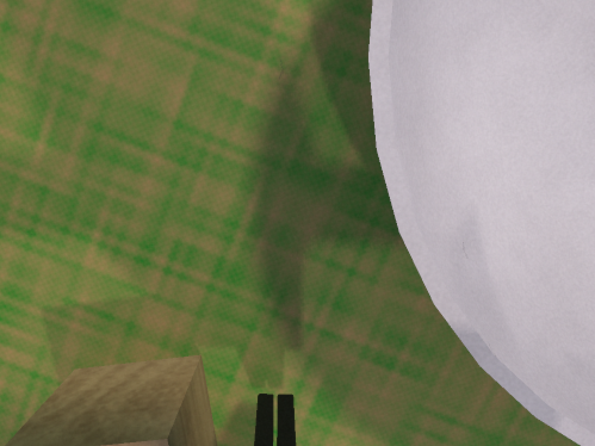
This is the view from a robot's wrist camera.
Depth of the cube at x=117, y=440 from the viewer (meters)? 0.10 meters.
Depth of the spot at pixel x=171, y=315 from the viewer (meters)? 0.13 meters.
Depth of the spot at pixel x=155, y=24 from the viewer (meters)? 0.11 meters.
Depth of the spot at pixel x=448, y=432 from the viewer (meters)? 0.14 meters.
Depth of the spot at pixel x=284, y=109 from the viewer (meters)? 0.12 meters.
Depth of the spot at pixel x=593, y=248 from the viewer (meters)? 0.12 meters.
